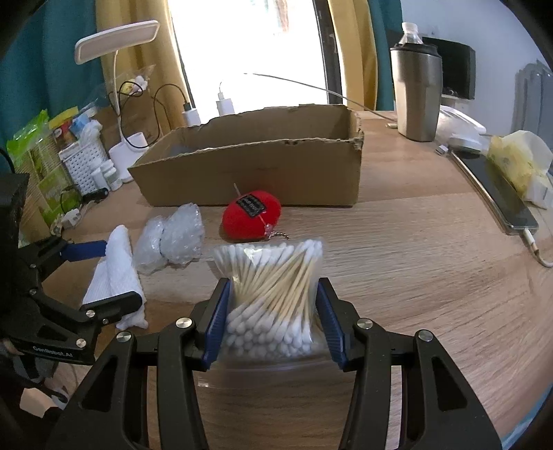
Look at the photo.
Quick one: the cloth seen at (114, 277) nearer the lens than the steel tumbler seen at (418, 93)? yes
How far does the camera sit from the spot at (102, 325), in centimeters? The estimated depth of the spot at (102, 325) from the camera is 10.2 cm.
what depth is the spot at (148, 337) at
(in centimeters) The spot at (148, 337) sits 6.8 cm from the camera.
